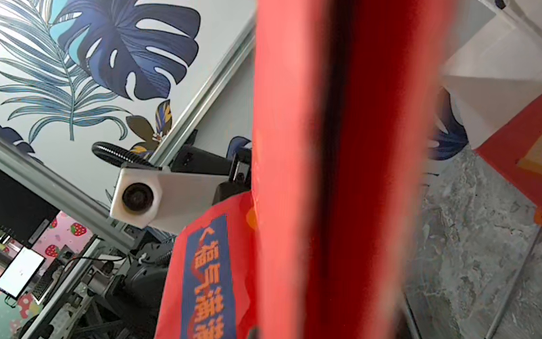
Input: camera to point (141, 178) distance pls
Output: 12.5 inches.
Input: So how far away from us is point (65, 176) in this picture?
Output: 32.4 inches.
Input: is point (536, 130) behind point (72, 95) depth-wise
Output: Nope.
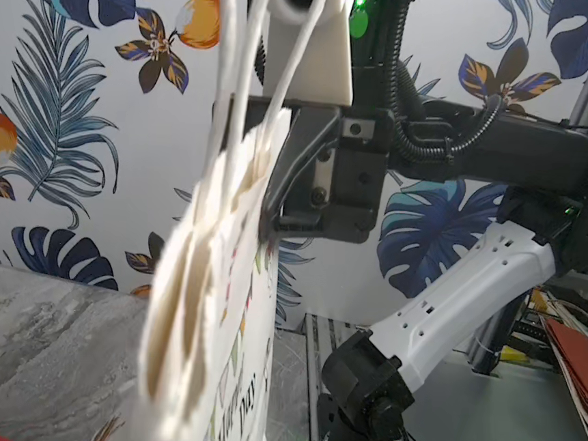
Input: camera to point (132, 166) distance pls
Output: 29.9 inches.
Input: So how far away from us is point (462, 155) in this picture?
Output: 14.9 inches.
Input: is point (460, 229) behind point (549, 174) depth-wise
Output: Yep.
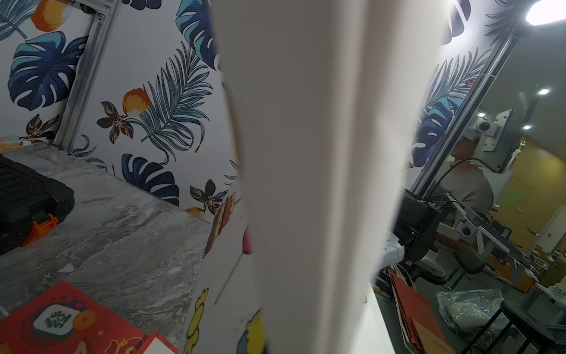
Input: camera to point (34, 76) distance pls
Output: 25.2 inches.
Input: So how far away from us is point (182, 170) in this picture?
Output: 32.3 inches.
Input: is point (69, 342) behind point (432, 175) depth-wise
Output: Nope.
